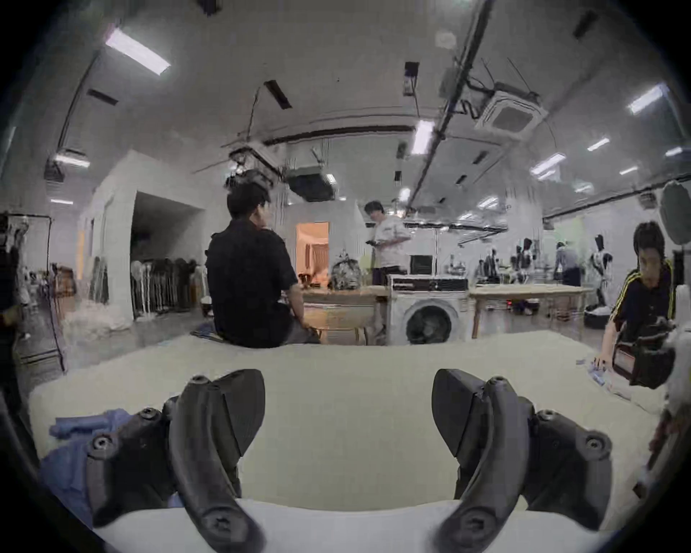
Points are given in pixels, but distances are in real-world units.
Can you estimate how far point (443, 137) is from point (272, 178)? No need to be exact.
Around 5.0 m
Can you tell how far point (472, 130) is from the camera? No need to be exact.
Around 4.4 m
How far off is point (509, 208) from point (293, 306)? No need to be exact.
Around 7.4 m
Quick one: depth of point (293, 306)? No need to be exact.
Around 1.0 m
